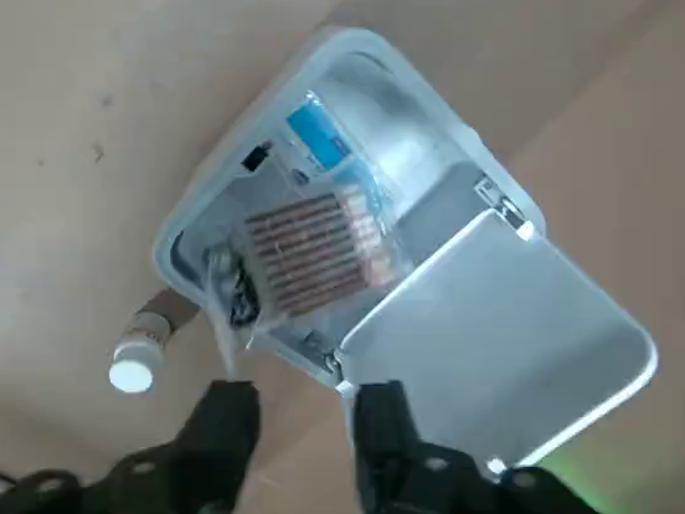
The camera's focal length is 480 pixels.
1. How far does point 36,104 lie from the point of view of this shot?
288 mm
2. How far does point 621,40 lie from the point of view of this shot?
315 mm
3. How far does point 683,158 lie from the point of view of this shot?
363 mm
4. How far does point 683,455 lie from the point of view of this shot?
547 mm
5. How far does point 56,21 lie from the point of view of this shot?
269 mm
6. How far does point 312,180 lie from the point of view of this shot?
322 mm
